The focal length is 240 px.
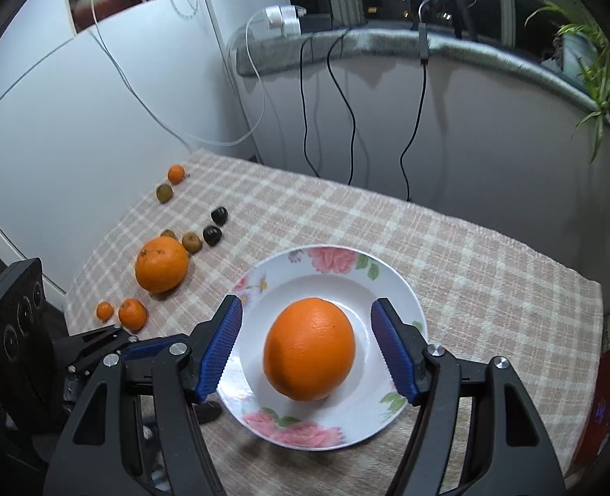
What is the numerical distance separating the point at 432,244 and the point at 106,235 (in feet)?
1.87

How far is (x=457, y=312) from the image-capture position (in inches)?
7.79

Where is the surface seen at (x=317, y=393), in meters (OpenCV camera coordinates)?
(0.008, 0.095, 0.139)

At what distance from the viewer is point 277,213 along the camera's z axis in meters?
0.32

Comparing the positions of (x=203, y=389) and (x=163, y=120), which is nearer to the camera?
(x=203, y=389)

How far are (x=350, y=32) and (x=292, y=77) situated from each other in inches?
6.58

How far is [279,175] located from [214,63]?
374mm

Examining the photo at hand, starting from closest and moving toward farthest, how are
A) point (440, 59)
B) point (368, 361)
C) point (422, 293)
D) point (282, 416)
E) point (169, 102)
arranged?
point (282, 416), point (368, 361), point (422, 293), point (440, 59), point (169, 102)

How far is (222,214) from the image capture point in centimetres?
31.7

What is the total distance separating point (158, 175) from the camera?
453 millimetres

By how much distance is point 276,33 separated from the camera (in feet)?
1.20

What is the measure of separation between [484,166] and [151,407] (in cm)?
59.5

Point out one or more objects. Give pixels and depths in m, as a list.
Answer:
- large orange (310, 349): 0.141 m
- white flowered plate (330, 252): 0.231 m

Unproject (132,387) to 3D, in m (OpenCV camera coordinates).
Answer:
(-0.060, 0.050, 0.059)

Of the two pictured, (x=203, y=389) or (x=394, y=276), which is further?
(x=394, y=276)

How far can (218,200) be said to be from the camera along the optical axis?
1.189 feet

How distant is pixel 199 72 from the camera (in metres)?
0.41

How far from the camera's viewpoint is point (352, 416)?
0.15 meters
